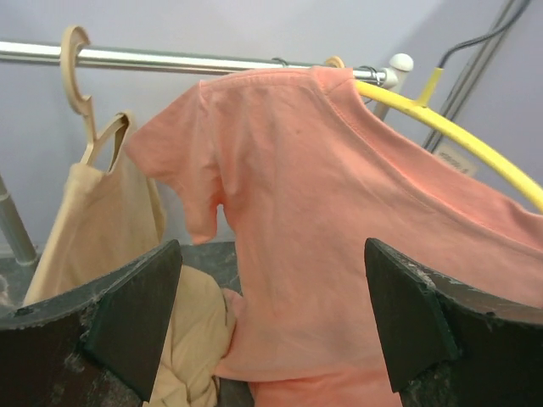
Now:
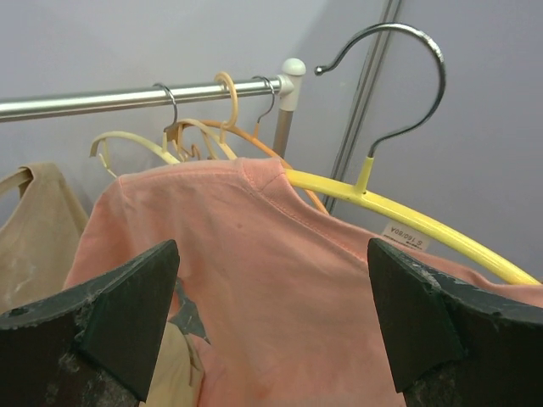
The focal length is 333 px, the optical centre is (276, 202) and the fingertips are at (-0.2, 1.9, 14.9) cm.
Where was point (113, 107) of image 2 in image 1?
[223, 71]
